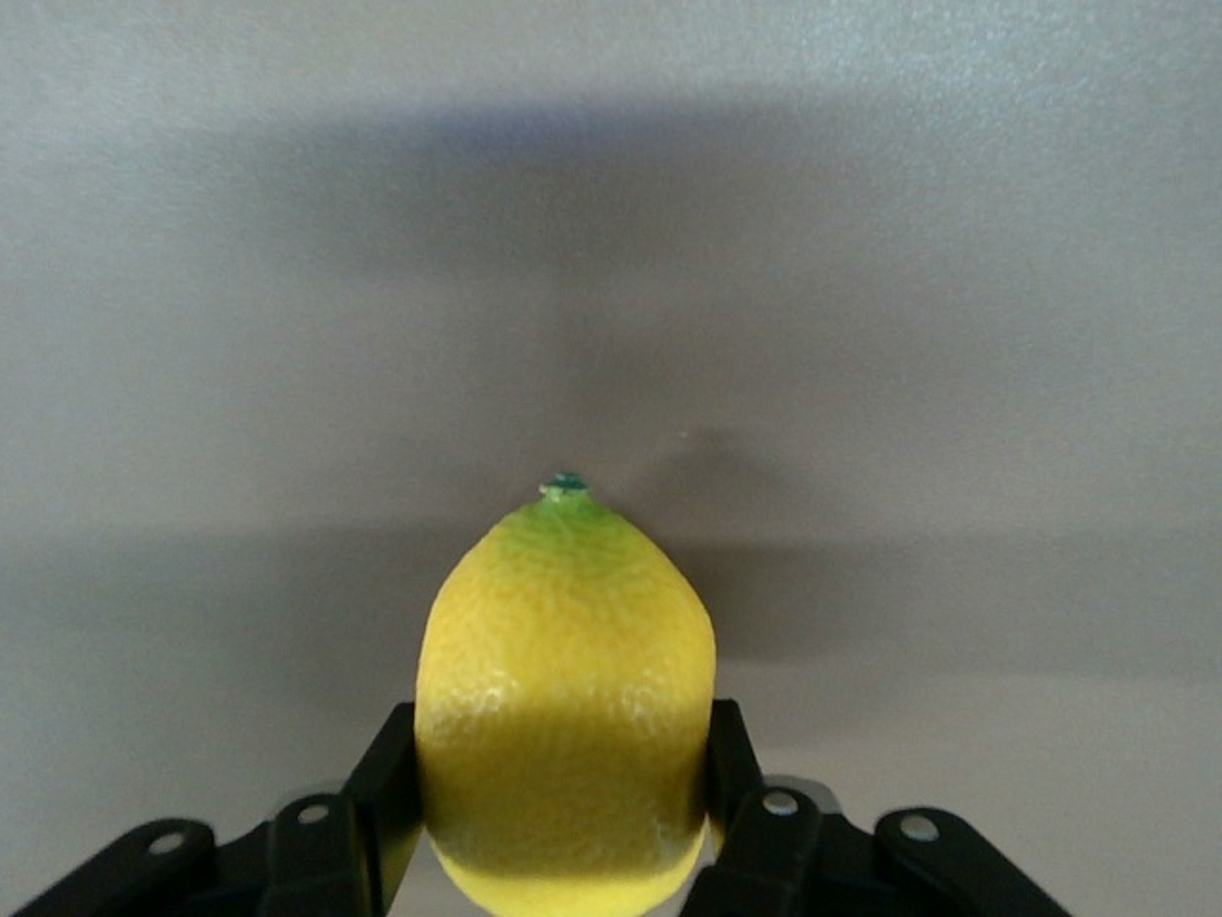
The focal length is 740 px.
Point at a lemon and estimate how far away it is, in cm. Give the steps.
Pixel: (569, 658)
Opposite edges: (416, 691), (710, 703)
Size in pixels = sqrt((710 - 416)^2 + (703 - 691)^2) = 294 px
True size: about 5.7 cm
Depth = focal length * true size / size in pixels = 740 * 5.7 / 294 = 14.3 cm
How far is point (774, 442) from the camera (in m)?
0.166
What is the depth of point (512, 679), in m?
0.131
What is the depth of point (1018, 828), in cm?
20.2
